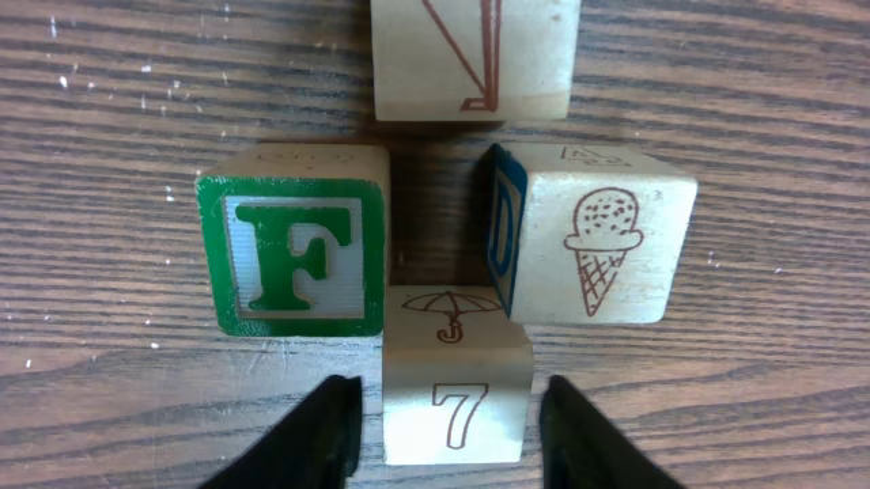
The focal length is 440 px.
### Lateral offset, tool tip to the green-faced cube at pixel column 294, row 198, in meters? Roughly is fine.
0.02 to the left

